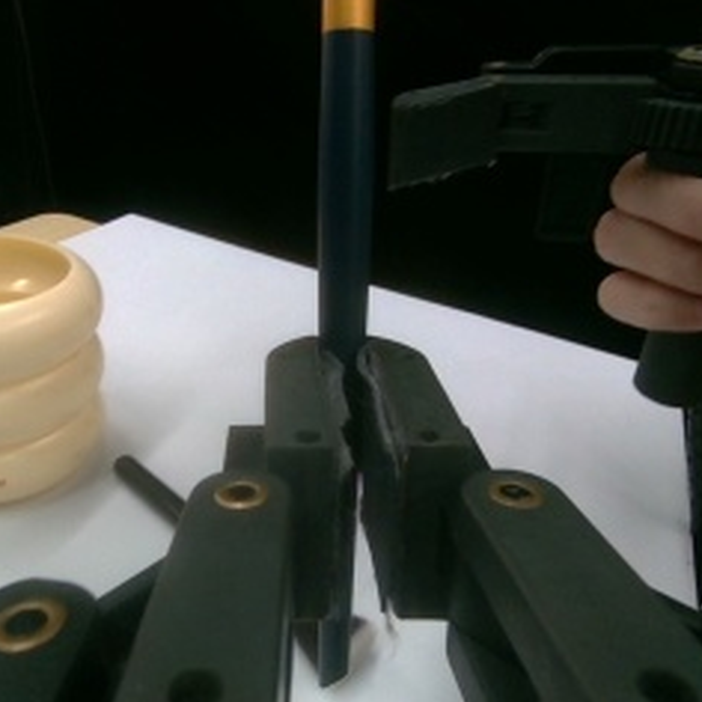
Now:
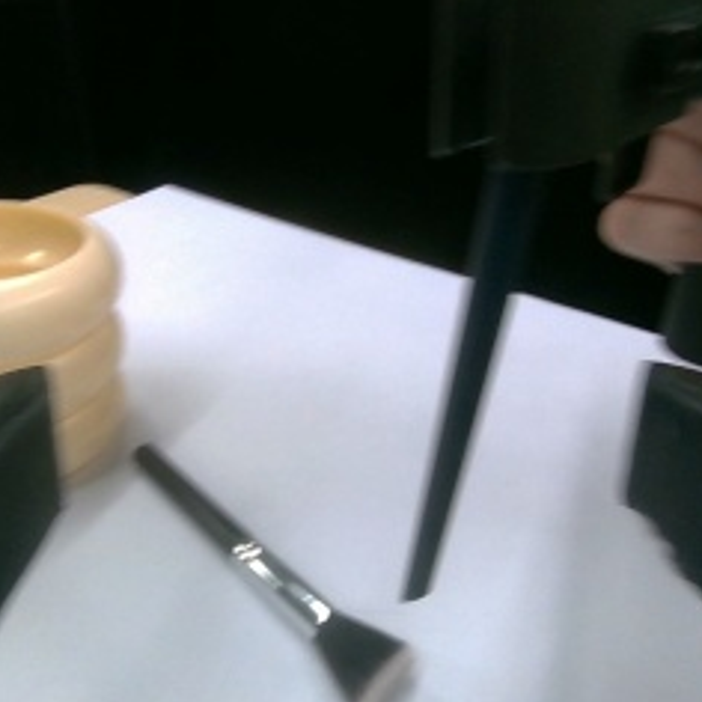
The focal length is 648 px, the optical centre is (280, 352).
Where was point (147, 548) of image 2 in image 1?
[130, 550]
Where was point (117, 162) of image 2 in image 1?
[76, 191]
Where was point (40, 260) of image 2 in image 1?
[27, 287]
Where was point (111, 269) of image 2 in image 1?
[96, 294]
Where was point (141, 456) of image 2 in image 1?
[120, 467]
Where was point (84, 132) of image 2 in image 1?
[42, 160]
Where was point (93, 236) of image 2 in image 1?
[78, 264]
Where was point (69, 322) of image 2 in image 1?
[57, 343]
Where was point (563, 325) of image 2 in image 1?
[504, 341]
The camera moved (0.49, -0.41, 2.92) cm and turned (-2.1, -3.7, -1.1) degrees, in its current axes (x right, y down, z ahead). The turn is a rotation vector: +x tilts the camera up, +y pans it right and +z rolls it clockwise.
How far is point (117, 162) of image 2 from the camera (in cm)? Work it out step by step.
Same point in image 1: (76, 191)
Lens distortion: small
Without the rotation = (76, 191) rotated by (2.1, 3.7, 1.1) degrees = (123, 165)
Disparity in x = 123 - 117 = 6 px, too small to triangulate
Estimated depth: about 141.2 cm
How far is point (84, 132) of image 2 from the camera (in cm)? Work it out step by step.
Same point in image 1: (42, 160)
Lens distortion: small
Without the rotation = (42, 160) rotated by (2.1, 3.7, 1.1) degrees = (90, 134)
Disparity in x = 90 - 84 = 6 px, too small to triangulate
Estimated depth: about 141.2 cm
